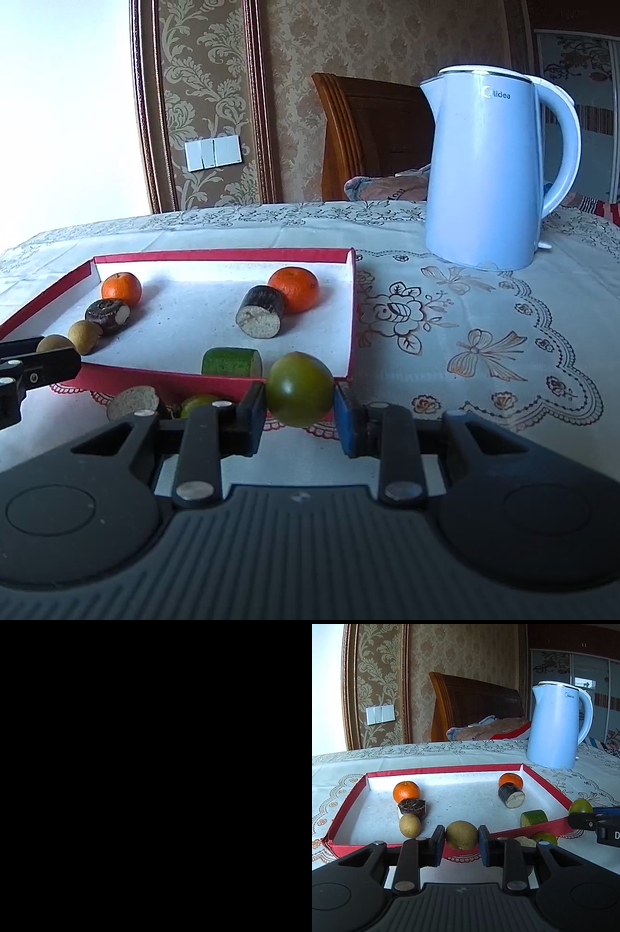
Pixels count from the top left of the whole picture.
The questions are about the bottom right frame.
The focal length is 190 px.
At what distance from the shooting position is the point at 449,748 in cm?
61.0

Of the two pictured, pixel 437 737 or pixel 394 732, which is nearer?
pixel 394 732

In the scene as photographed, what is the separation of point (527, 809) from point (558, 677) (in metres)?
3.733

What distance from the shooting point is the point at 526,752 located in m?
0.548

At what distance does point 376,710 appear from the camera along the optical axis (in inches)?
34.05

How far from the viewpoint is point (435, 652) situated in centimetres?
114.6

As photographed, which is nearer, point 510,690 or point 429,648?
point 429,648

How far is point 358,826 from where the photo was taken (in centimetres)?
23.4

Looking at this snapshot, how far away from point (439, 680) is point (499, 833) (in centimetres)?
123.3

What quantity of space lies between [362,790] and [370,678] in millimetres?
766

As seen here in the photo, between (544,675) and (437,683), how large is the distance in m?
2.939

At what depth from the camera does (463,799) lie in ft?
1.027

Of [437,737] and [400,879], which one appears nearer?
[400,879]

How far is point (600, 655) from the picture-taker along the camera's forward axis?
2.292 meters

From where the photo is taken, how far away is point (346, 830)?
8.26 inches

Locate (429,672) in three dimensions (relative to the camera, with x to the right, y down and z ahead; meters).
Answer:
(-0.248, -0.723, 1.157)

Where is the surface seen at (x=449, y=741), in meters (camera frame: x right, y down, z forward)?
(-0.104, -0.241, 1.235)
